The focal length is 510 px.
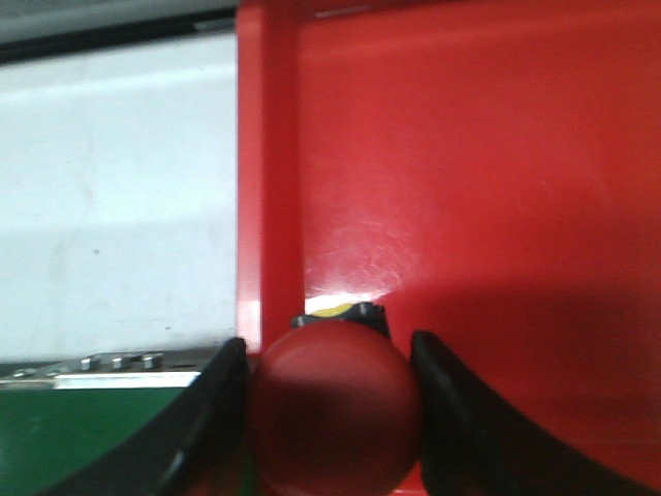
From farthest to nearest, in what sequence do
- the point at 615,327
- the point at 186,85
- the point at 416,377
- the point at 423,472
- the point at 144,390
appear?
the point at 186,85
the point at 615,327
the point at 144,390
the point at 416,377
the point at 423,472

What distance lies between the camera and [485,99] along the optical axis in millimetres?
255

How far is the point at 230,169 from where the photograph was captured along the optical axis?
0.917 feet

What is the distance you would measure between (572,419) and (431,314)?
0.242 feet

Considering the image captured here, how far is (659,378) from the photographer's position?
0.218 meters

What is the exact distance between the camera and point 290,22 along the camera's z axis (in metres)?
0.266

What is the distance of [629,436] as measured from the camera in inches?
8.44

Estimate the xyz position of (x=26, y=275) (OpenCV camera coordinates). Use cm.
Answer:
(-17.4, 2.3, 29.7)

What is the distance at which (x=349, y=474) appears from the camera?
89mm

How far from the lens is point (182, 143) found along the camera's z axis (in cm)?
28.8

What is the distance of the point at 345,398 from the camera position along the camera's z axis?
0.092 m

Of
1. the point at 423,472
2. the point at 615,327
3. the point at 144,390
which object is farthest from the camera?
the point at 615,327

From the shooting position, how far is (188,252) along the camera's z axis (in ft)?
0.912

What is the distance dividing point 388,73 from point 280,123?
2.49 inches

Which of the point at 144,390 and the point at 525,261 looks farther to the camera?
the point at 525,261

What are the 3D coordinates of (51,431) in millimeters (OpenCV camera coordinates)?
(-112, 79, 208)

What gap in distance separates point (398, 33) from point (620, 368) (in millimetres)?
192

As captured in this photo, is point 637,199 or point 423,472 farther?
point 637,199

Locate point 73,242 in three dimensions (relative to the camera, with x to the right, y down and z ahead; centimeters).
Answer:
(-14.5, 0.4, 29.4)

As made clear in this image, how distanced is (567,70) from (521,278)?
103 millimetres

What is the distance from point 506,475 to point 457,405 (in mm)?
18

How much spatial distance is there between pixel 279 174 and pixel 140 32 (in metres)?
0.134

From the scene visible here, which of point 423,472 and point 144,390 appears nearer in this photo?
point 423,472
